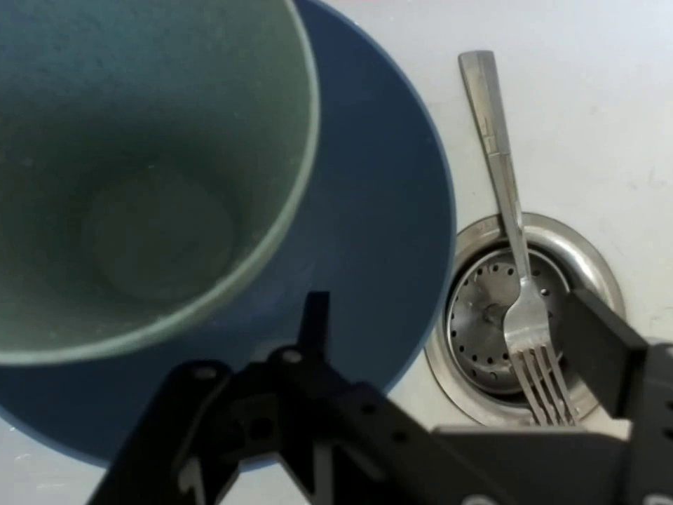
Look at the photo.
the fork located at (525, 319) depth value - 268 millimeters.
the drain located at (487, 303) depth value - 267 millimeters.
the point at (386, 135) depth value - 204 millimeters.
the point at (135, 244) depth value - 220 millimeters.
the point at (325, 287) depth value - 231 millimeters.
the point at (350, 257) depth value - 227 millimeters.
